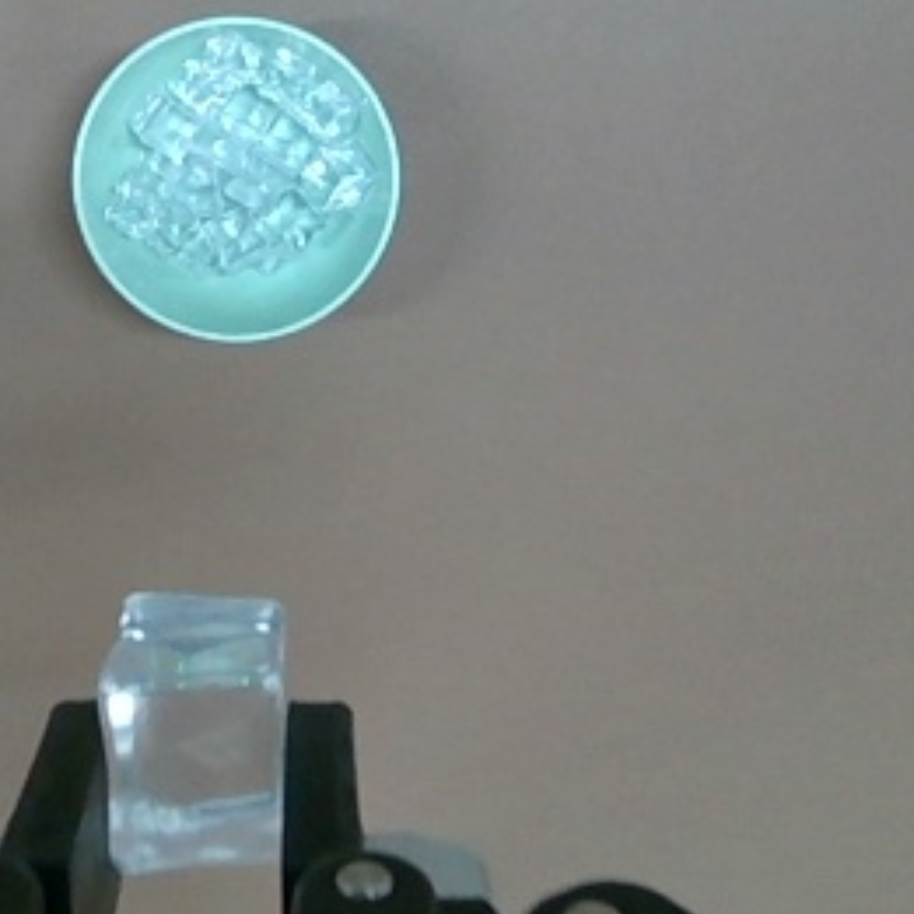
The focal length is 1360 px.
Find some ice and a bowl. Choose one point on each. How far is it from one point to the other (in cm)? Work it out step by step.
Ice: pixel (250, 159), depth ≈ 57.6 cm
Bowl: pixel (99, 183), depth ≈ 56.4 cm
Difference in the image plane ≈ 6.3 cm
Depth difference = 57.6 - 56.4 = 1.2 cm
Total distance = √(difference in the image plane² + depth difference²) = √(6.3² + 1.2²) = 6.4 cm
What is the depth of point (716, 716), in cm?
66.3
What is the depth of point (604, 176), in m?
0.608
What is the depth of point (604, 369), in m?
0.626
